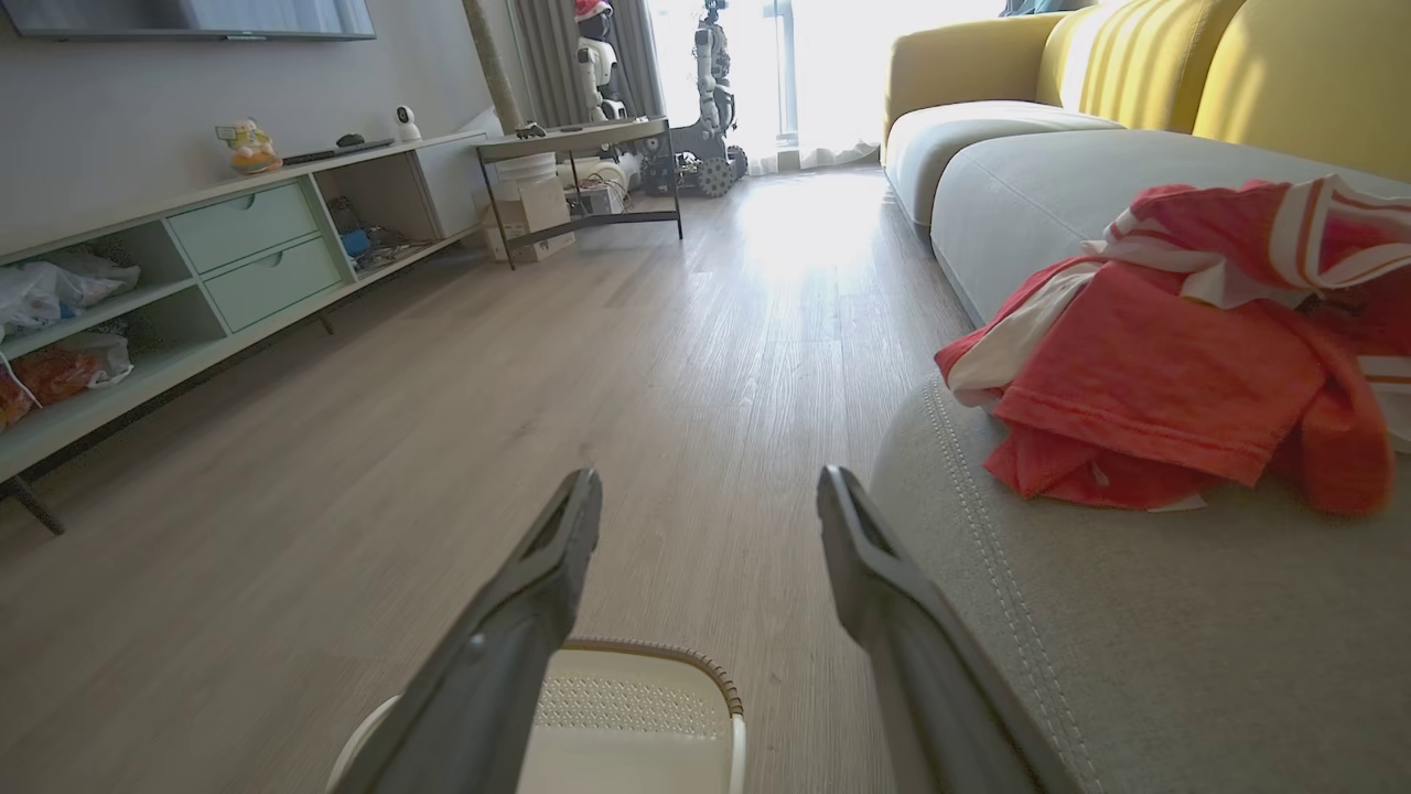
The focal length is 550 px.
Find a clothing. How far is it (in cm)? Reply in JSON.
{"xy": [1163, 384], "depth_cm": 24.6}
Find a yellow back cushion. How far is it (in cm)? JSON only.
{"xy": [1305, 97], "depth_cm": 96.4}
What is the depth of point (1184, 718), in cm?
20.6
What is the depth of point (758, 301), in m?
1.63
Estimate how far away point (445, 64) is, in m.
2.71
